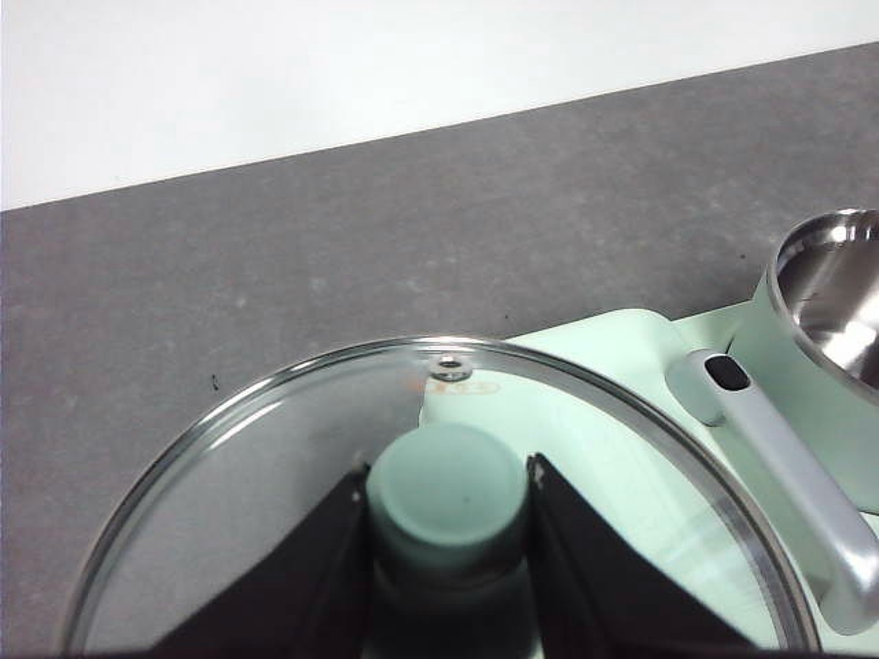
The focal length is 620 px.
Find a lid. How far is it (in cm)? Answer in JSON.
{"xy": [242, 477], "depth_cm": 16.1}
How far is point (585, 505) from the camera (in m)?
0.097
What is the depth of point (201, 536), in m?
0.151
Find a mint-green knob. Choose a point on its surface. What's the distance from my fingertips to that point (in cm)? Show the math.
Where the fingertips would meet: pixel (454, 480), depth ≈ 12.3 cm
Mint-green knob: pixel (447, 488), depth ≈ 10.5 cm
Forward = object depth − fingertip depth = 10.5 − 12.3 = -1.8 cm
Right of the fingertips ≈ -0.1 cm
Down from the fingertips ≈ -0.3 cm
Distance = √(forward² + right² + down²) = √((-1.8)² + (-0.1)² + (-0.3)²) = 1.8 cm
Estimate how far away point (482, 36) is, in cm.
63.7
